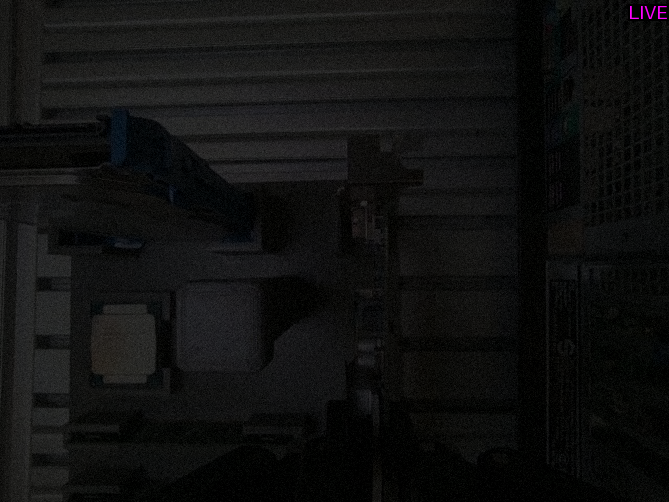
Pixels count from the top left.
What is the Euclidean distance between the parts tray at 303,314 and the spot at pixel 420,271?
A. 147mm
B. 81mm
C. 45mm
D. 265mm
B. 81mm

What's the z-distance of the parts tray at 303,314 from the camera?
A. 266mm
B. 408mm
A. 266mm

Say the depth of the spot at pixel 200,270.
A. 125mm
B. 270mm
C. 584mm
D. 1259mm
B. 270mm

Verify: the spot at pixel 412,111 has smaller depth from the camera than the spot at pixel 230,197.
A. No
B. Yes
A. No

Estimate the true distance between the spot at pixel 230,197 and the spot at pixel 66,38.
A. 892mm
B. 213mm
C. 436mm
B. 213mm

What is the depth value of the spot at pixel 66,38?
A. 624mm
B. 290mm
B. 290mm

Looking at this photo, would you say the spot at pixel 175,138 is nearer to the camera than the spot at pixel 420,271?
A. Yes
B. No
A. Yes

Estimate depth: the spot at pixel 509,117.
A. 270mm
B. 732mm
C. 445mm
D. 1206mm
A. 270mm

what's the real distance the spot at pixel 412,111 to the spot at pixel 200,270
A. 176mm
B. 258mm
A. 176mm

